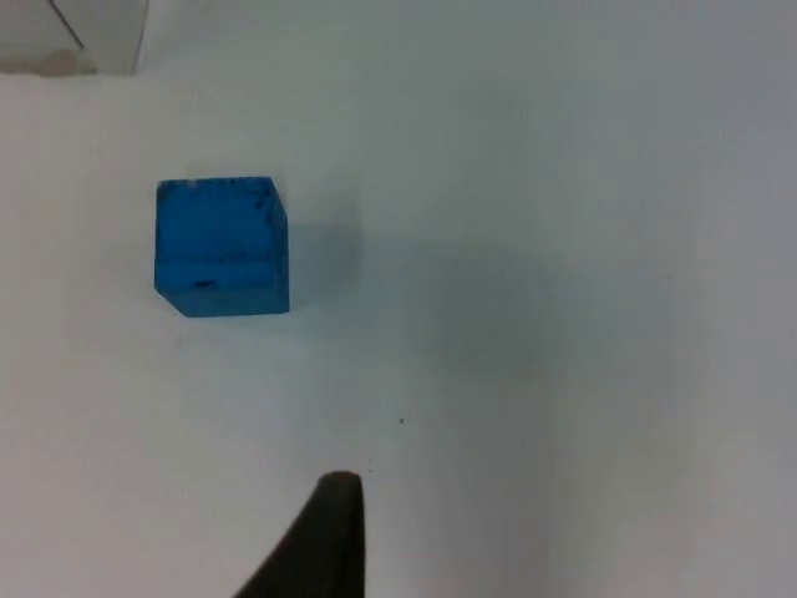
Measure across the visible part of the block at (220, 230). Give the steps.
Actual span ≈ 6.5 cm
Opposite edges: (219, 179), (223, 316)
Span in the image = √((223 − 219)² + (316 − 179)²) = 137 px
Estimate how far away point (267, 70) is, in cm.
40.2
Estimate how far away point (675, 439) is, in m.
0.350
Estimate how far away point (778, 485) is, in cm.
34.4
